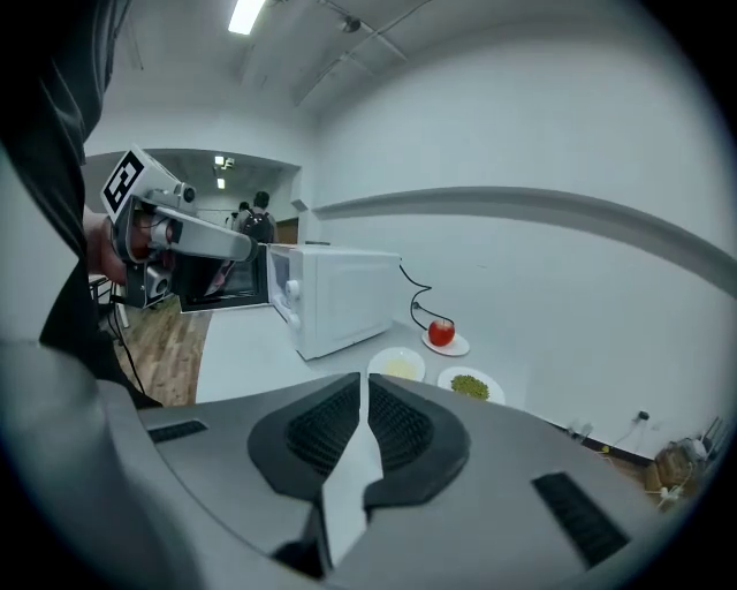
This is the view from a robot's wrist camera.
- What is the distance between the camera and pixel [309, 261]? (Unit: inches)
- I'd estimate 12.3 inches.
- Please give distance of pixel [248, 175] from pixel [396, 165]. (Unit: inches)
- About 196.6 inches, straight-line.
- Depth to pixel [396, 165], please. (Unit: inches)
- Approximately 50.8 inches.
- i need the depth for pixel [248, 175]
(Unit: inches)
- About 152.0 inches.
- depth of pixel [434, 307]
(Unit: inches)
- Roughly 54.2 inches from the viewpoint.
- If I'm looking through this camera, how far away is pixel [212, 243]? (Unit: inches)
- The depth is 4.8 inches.
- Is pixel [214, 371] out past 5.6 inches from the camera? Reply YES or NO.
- YES.
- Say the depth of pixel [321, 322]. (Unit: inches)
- The camera is 14.6 inches from pixel [321, 322].
